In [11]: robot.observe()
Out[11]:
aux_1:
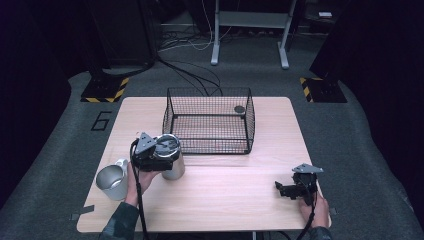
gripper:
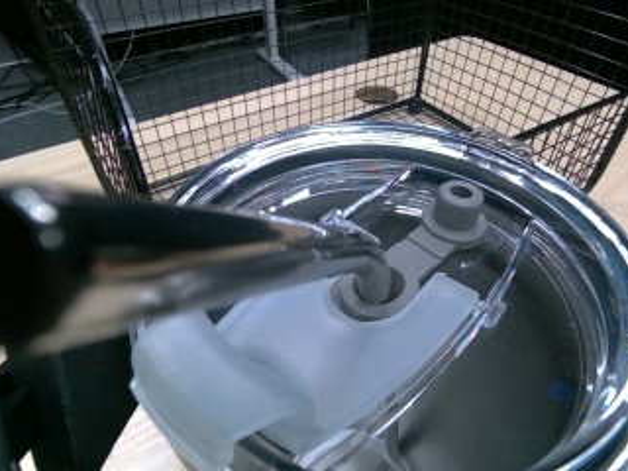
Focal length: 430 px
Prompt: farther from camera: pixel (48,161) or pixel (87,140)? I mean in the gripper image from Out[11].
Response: pixel (48,161)

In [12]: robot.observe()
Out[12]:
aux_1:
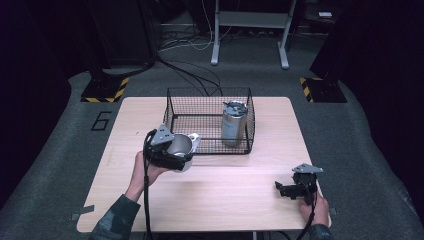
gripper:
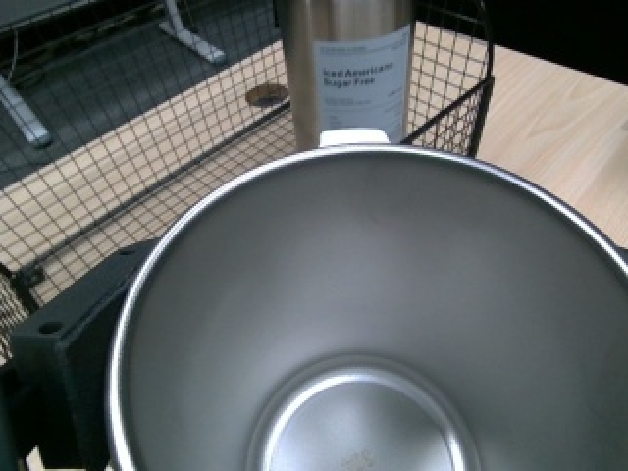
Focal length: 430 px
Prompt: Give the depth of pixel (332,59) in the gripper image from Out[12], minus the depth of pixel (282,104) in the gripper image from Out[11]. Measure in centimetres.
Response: -20.7cm

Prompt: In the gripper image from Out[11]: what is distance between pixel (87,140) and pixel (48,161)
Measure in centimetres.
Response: 13.4cm

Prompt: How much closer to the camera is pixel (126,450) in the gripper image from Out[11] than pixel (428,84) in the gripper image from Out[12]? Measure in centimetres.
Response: 27.0cm

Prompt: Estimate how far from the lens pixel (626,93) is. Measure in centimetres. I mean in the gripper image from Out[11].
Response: 26.3cm

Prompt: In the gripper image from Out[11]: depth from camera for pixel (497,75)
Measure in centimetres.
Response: 53.1cm

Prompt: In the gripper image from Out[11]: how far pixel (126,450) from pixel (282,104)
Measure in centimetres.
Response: 35.5cm

